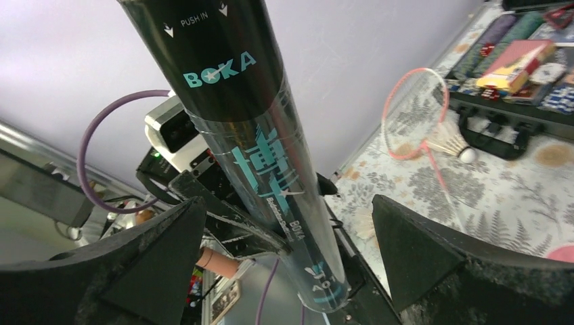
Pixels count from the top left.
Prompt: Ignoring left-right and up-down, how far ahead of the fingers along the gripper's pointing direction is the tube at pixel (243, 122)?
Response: Depth-wise, along the approach, the tube at pixel (243, 122) lies in front of the fingers by 4.3cm.

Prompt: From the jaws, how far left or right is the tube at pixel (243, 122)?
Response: Relative to the jaws, the side-to-side position of the tube at pixel (243, 122) is 2.5cm left.

